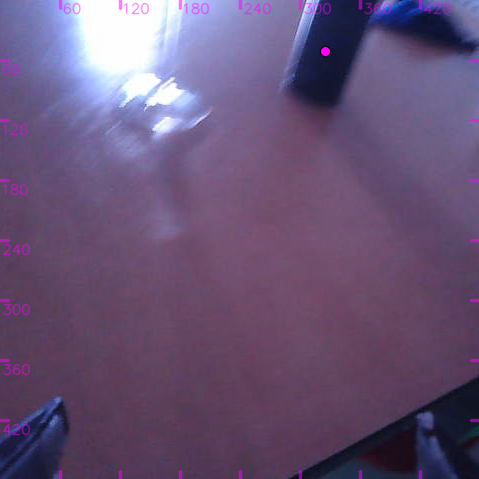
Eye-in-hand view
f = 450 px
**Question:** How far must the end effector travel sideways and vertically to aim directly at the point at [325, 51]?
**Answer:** 0.047 metres to the right; 0.024 metres up

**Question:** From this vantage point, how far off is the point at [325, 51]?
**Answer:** roughly 0.460 metres

